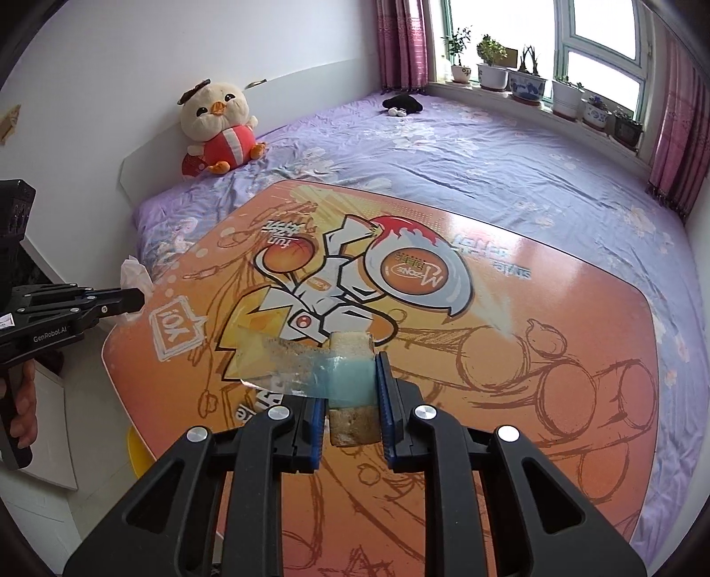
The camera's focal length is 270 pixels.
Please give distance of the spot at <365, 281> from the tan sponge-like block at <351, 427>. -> approx. 161 mm
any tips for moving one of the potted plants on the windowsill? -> Grip the pot, keep it upright
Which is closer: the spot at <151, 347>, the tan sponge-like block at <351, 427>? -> the tan sponge-like block at <351, 427>
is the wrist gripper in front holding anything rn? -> Yes, a tan block with a pale blue-green band and clear film is between its jaws.
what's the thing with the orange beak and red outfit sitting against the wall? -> It's a plush bird toy, like a chick or duck.
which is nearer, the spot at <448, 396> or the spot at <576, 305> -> the spot at <448, 396>
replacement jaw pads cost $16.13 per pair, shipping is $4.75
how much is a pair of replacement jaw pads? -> $16.13 per pair
